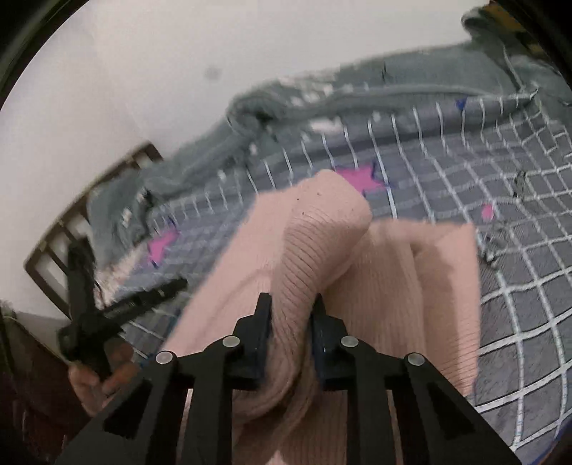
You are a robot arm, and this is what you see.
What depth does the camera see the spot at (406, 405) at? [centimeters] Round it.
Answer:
about 5 centimeters
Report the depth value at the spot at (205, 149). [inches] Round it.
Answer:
about 21 inches
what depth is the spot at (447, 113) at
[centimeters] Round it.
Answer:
about 24 centimeters
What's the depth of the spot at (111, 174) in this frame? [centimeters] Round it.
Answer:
about 80 centimeters
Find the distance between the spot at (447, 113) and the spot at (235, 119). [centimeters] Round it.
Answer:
about 44 centimeters
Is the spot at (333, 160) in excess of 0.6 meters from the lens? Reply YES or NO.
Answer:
NO
